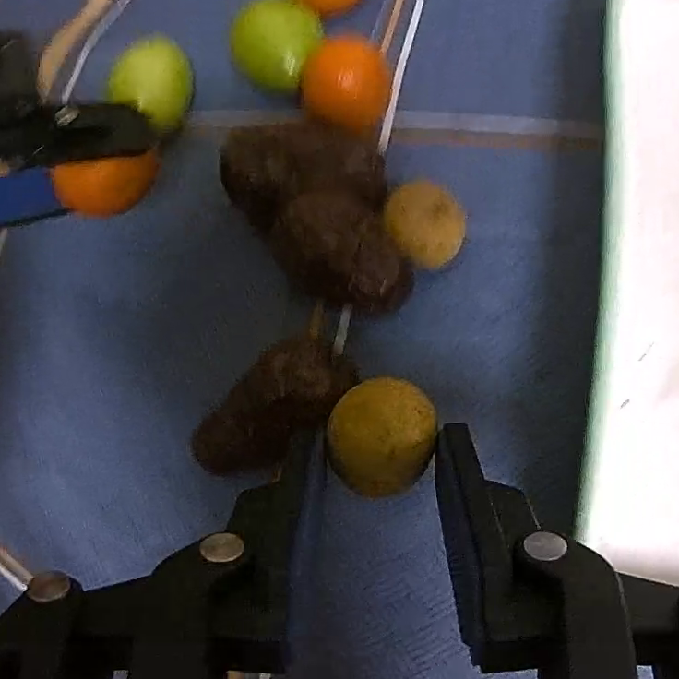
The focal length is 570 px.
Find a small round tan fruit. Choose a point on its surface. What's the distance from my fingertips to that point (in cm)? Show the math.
Where the fingertips would meet: at (378, 450), depth ~ 12.9 cm
Small round tan fruit: at (384, 425), depth ~ 11.8 cm
Forward = object depth - fingertip depth = 11.8 - 12.9 = -1.1 cm
Right of the fingertips ~ 0.1 cm
Down from the fingertips ~ -0.9 cm
Total distance = sqrt(forward**2 + right**2 + down**2) = sqrt((-1.1)**2 + 0.1**2 + (-0.9)**2) = 1.4 cm
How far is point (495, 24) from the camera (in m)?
0.212
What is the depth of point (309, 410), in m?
0.153
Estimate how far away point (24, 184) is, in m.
0.167
